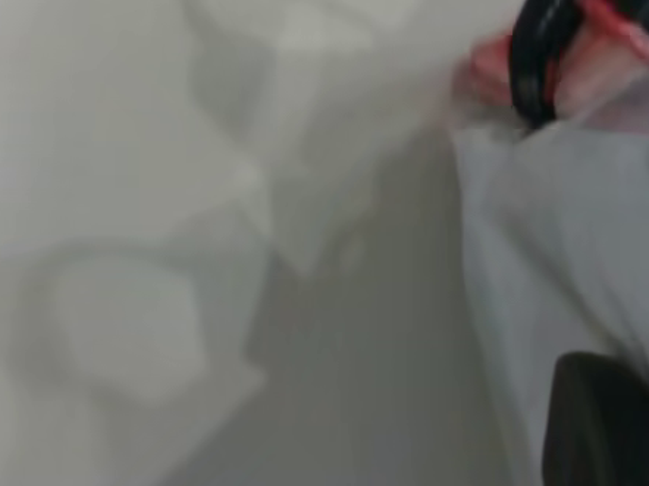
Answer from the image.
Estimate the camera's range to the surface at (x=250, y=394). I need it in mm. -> 240 mm from the camera.
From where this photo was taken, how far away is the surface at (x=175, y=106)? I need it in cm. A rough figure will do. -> 29 cm, roughly.
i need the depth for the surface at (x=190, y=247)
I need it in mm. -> That's 260 mm.
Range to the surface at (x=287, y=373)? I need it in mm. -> Looks like 248 mm.
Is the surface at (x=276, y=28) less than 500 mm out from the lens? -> Yes.
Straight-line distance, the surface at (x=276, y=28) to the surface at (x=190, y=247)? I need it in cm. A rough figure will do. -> 11 cm
